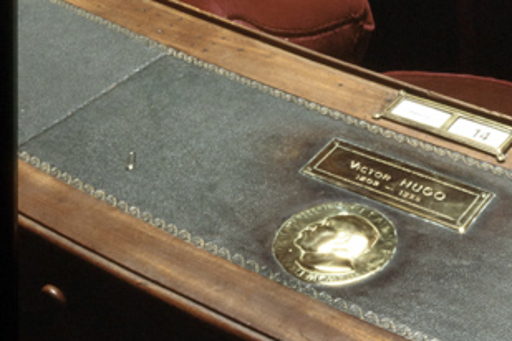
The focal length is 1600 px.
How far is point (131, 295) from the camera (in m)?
1.392
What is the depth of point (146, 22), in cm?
177.3
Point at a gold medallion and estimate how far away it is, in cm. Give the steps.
Pixel: (335, 244)
Opposite edges: (274, 249), (395, 237)
Size in pixels = sqrt((395 - 274)^2 + (249 - 237)^2) = 122 px
Physical size: about 11.0 cm
Depth = focal length * physical size / size in pixels = 1600 * 11.0 / 122 = 144.3 cm
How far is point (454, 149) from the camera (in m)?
1.555
